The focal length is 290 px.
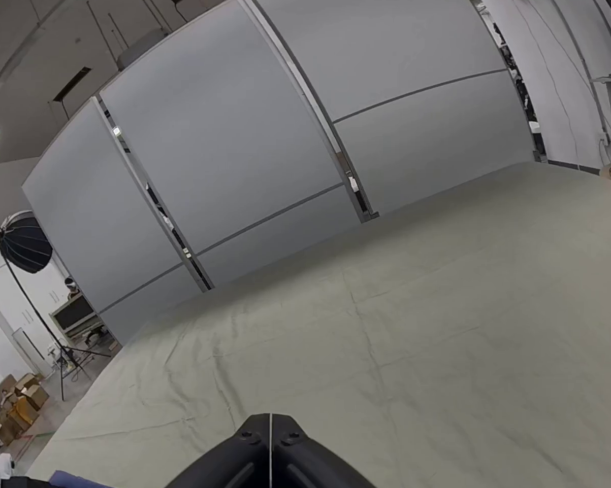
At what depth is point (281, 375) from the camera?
1.632 feet

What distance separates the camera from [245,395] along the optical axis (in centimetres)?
47.9

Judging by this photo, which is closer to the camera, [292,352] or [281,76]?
[292,352]

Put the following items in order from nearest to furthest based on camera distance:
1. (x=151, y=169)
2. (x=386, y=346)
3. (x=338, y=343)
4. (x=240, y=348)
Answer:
(x=386, y=346) → (x=338, y=343) → (x=240, y=348) → (x=151, y=169)

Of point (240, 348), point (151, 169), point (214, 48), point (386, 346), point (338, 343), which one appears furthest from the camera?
point (151, 169)

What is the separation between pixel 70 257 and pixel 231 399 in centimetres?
193.0

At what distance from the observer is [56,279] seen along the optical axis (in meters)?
4.910

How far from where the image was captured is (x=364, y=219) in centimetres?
156.2

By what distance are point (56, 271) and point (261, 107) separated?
6.706 metres

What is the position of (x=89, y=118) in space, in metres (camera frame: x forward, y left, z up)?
(1.358, 1.272, 0.851)

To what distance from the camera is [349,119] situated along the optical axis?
4.632 feet

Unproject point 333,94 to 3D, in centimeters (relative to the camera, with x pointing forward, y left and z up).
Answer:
(137.6, -15.7, 77.1)

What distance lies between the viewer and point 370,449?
0.292 m

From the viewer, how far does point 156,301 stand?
5.617 feet

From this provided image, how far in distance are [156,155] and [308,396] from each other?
5.067ft

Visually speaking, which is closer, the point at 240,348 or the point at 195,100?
the point at 240,348

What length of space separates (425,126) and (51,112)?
27.657 feet

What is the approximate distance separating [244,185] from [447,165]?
1.103 m

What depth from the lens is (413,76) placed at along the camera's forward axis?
1.334m

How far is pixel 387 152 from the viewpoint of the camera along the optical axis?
4.766ft

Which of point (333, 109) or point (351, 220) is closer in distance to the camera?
point (333, 109)

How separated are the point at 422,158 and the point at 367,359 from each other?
1.312 m

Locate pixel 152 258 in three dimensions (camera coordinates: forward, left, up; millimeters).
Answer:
(1621, 939, -62)
